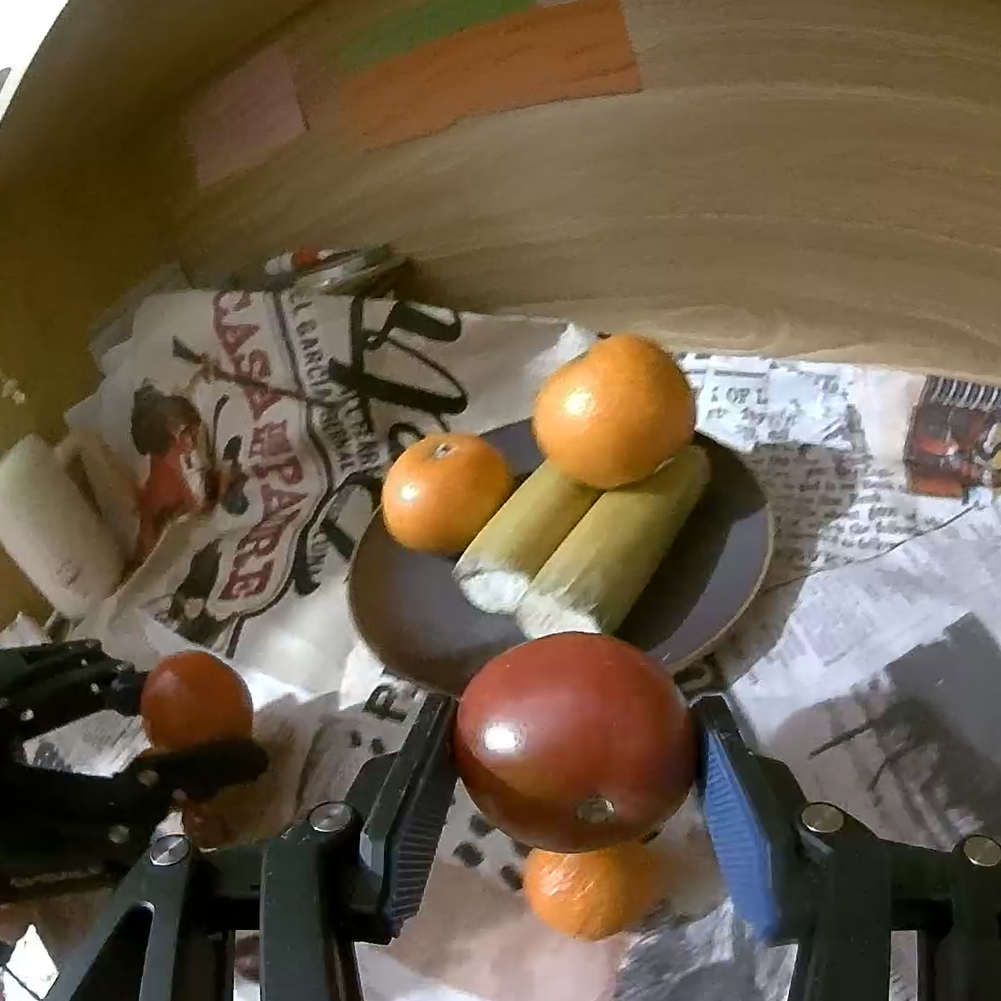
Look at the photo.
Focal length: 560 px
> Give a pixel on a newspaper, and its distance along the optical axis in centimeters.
<995, 609>, 19.3 centimetres
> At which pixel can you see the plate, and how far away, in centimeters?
<424, 609>, 24.5 centimetres
